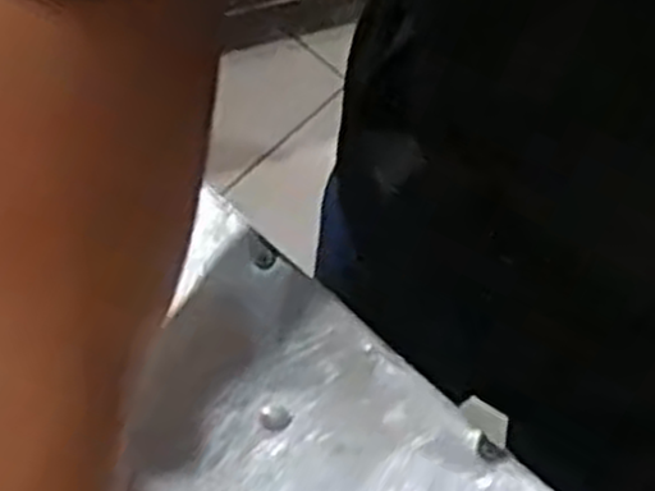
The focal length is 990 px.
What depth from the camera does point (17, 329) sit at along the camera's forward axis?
314 millimetres

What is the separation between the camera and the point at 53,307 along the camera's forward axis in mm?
315

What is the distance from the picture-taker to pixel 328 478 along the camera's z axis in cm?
37.4

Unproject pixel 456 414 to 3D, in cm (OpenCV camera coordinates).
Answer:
(5.1, 6.7, 38.3)

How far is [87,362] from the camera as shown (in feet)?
1.05

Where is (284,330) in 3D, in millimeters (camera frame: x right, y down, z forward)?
(-17, 36, 406)

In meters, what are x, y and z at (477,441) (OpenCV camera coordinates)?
(0.059, 0.077, 0.378)

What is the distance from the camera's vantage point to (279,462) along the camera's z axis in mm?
380

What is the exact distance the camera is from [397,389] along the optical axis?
387mm

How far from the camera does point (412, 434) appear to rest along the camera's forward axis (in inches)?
14.92

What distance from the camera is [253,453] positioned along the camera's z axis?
1.253ft

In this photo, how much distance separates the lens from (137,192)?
0.32 meters
